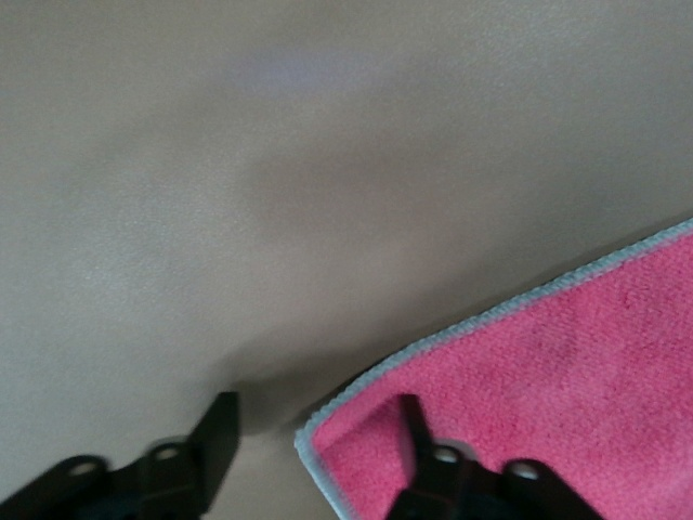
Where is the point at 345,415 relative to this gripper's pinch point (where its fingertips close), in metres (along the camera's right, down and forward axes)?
(0.010, -0.004, -0.013)

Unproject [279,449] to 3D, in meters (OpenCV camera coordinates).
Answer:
(-0.026, 0.070, 0.156)

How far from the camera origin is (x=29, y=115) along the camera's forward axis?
139 mm

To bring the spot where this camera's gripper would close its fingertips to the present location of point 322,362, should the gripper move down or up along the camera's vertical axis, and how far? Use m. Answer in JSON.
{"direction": "up", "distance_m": 0.023}

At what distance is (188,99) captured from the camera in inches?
5.48

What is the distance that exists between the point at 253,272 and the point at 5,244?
3.43 inches

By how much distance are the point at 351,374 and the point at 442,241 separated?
0.191 feet

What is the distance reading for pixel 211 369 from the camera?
0.498 feet

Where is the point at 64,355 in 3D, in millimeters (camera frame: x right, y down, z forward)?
(-103, 34, 151)

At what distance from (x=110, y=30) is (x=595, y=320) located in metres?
0.19

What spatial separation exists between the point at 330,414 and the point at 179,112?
0.12 m

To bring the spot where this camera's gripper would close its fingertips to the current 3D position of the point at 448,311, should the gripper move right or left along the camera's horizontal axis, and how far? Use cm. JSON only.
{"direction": "right", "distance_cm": 4.6}

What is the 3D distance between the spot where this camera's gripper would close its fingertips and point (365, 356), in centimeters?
3.2

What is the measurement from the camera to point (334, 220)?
5.71 inches

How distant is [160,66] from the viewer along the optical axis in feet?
0.45

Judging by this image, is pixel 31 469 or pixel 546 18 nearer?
pixel 546 18

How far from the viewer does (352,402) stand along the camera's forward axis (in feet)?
0.49

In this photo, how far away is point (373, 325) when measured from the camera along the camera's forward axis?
0.15 metres

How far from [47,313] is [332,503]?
0.12 metres

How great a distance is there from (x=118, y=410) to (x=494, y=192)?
157 millimetres

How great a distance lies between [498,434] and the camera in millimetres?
153

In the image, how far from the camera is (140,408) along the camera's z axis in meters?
0.15

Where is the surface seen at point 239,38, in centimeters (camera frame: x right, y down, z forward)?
(-3.6, -7.3, 13.7)
